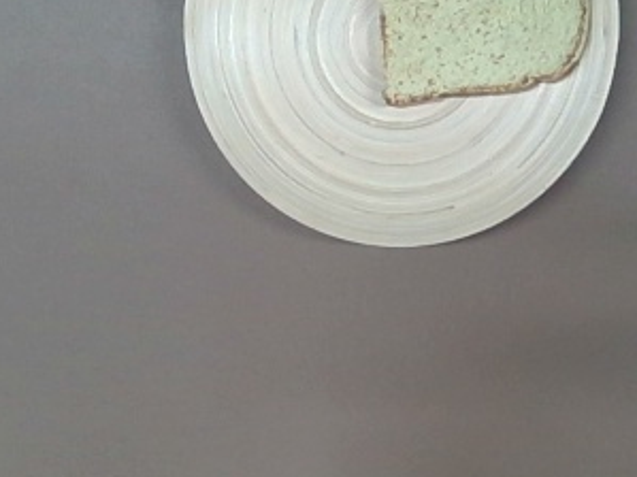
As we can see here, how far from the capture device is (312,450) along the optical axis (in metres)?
0.674

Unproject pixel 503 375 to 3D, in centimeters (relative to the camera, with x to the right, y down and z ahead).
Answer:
(14.8, 10.9, 64.6)

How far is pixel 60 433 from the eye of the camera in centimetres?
69.6

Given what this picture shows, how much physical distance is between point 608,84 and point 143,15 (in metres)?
0.343

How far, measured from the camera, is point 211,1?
0.590 metres

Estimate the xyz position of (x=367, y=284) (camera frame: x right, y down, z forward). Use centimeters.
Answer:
(3.9, 3.6, 64.8)

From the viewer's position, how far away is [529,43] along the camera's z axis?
561 mm

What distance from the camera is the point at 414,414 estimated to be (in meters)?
0.659

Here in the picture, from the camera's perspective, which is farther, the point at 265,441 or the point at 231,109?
the point at 265,441

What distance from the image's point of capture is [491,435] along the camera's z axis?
654 millimetres

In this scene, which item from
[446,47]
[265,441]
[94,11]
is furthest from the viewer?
[265,441]

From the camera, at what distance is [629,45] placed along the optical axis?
1.953 feet

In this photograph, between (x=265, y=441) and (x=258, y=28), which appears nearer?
(x=258, y=28)

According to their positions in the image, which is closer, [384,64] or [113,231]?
[384,64]

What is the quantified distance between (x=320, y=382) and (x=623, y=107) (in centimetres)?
31.6

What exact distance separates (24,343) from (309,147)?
11.31 inches

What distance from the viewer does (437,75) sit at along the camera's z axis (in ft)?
1.914

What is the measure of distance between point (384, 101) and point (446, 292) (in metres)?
0.156

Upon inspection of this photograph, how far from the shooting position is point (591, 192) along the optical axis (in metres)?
0.616

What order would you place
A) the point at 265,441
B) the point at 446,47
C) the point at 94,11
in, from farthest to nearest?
the point at 265,441 → the point at 94,11 → the point at 446,47

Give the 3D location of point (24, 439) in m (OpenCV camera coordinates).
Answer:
(-0.244, 0.168, 0.700)

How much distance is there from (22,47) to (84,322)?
21.8cm

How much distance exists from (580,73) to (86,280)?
1.340 feet
